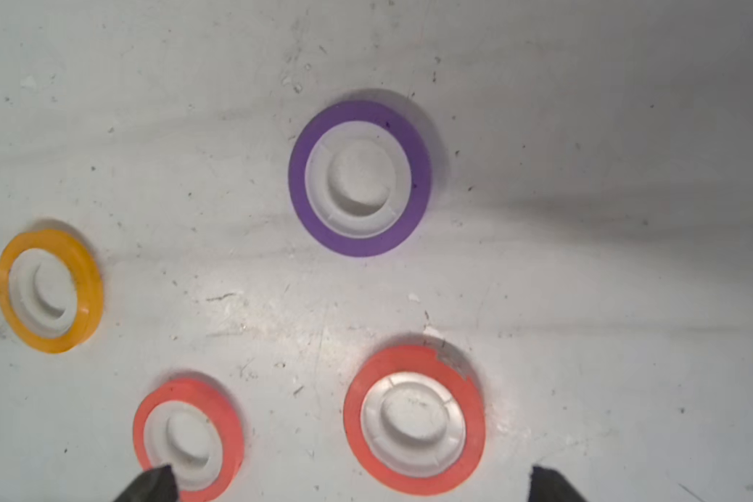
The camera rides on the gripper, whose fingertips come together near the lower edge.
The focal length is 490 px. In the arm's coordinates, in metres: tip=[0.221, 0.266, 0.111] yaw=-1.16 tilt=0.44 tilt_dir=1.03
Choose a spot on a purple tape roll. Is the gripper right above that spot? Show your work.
Purple tape roll: pixel (359, 176)
Where the gripper would land: (420, 332)
Error right in the picture ≈ -0.023 m
Error up in the picture ≈ 0.055 m
Picture right, in the arm's axes = (cos(yaw), sin(yaw)) = (cos(-1.16), sin(-1.16)) = (0.399, -0.917)
Picture up, in the arm's axes = (-sin(yaw), cos(yaw)) = (0.917, 0.399)
Move = error right * picture right + error up * picture up = -0.023 * (0.399, -0.917) + 0.055 * (0.917, 0.399) = (0.041, 0.043) m
Goal = tip + move = (0.221, 0.266) + (0.041, 0.043) = (0.262, 0.309) m
Length of the move = sqrt(0.041^2 + 0.043^2) = 0.059 m
Lined up (within 0.02 m)? 0.059 >= 0.02, so no
